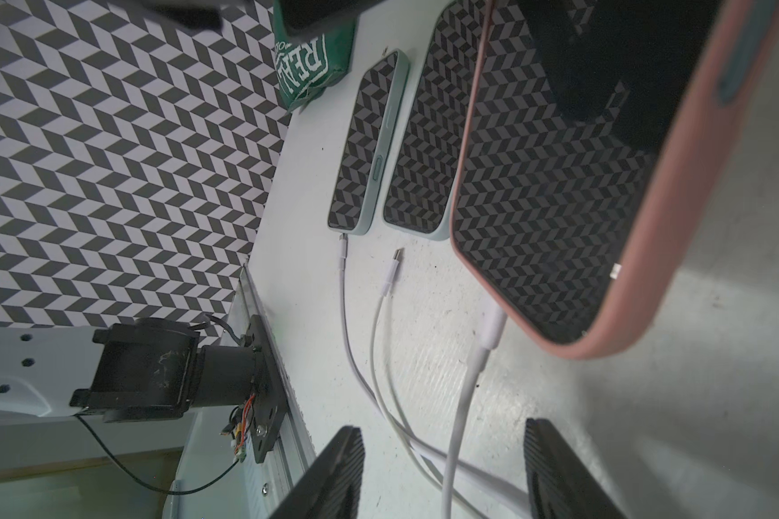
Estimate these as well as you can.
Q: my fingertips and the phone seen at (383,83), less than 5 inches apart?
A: no
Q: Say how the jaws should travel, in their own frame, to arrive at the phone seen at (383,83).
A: left: 1.2 inches, up: 3.8 inches, forward: 8.8 inches
